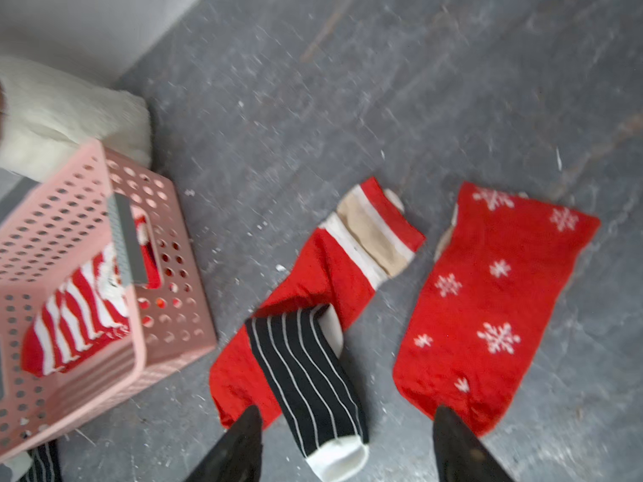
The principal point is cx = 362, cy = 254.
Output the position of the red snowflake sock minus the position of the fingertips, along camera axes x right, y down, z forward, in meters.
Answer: [0.089, -0.023, 0.091]
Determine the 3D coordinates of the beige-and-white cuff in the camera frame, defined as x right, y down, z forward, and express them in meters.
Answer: [0.015, -0.018, 0.233]
